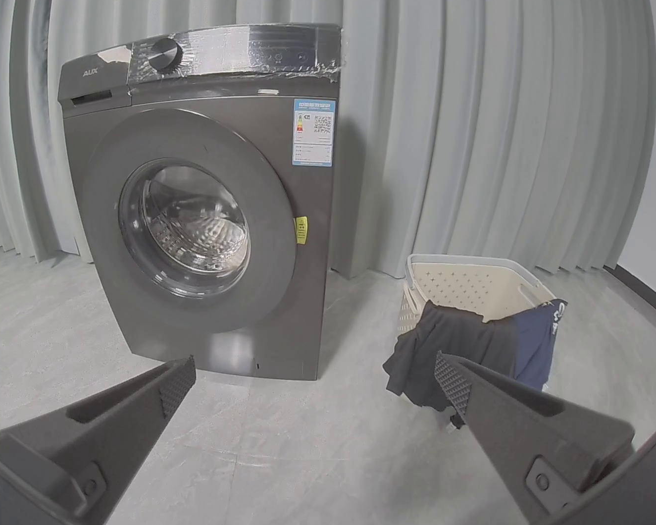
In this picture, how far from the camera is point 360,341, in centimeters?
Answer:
The depth is 88.0cm.
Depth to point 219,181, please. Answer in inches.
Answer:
Roughly 16.0in from the viewpoint.
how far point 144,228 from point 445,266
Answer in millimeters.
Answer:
About 802mm, straight-line.
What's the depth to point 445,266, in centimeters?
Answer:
Around 71.5cm.
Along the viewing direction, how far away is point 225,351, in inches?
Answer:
I'd say 25.0in.
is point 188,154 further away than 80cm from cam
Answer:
nope
